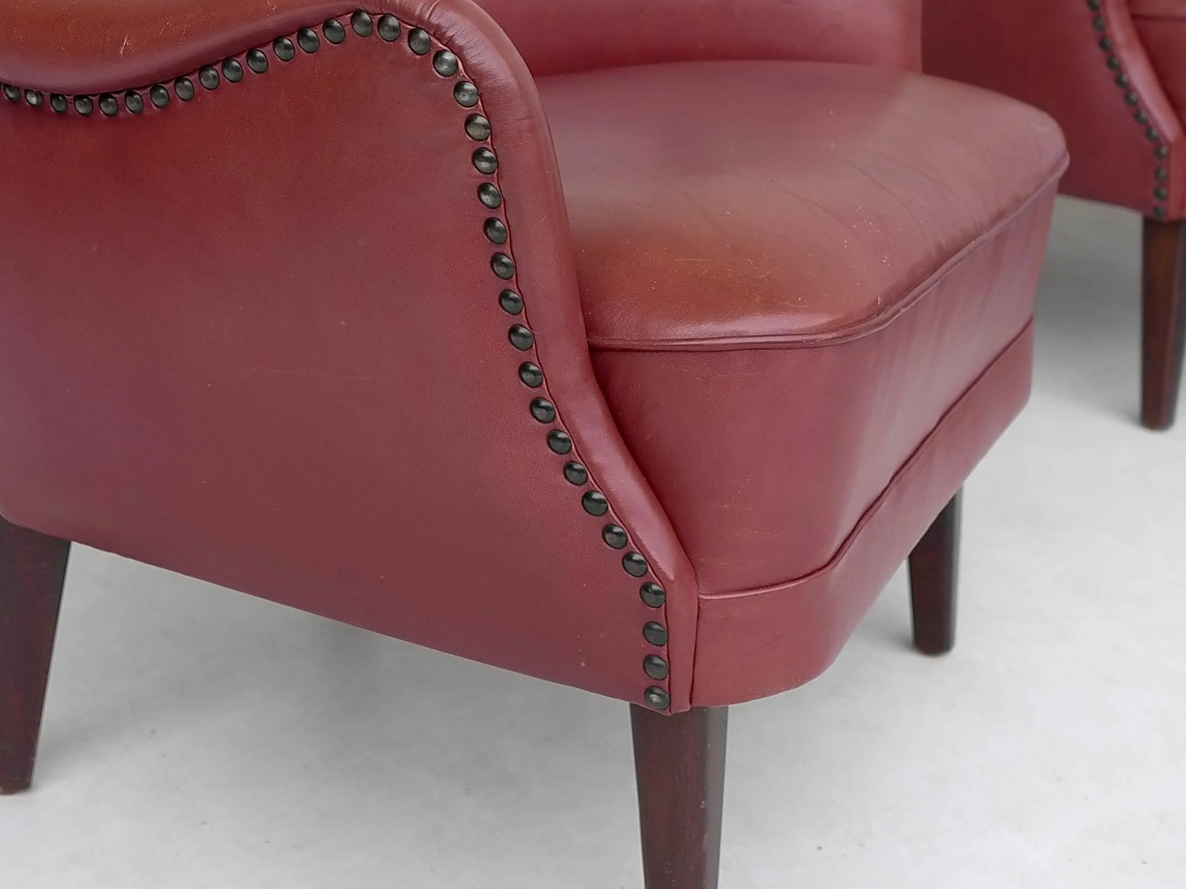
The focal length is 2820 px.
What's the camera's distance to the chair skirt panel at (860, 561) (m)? 1.49 metres
